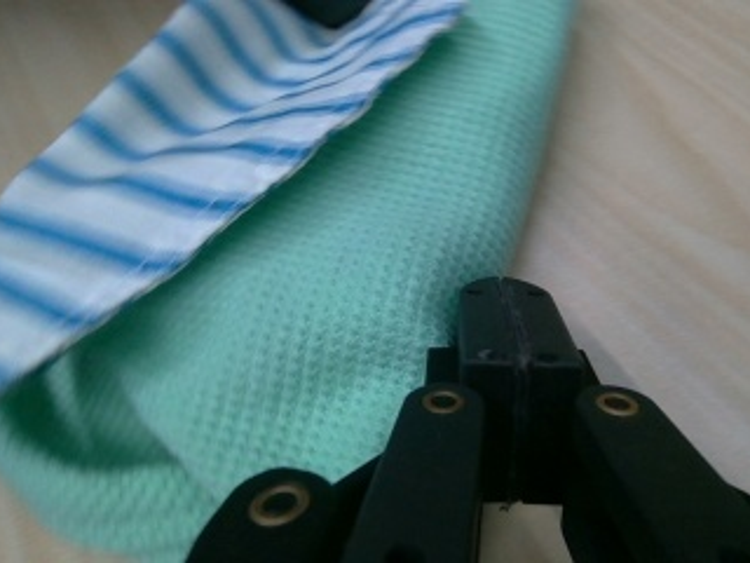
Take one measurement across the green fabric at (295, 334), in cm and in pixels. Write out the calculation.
Physical size: about 13.3 cm
Edges: (60, 532), (544, 127)
Size in the image = sqrt((544 - 60)^2 + (532 - 127)^2) = 631 px
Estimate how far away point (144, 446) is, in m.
0.09
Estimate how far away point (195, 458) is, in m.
0.09
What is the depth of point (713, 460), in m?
0.10
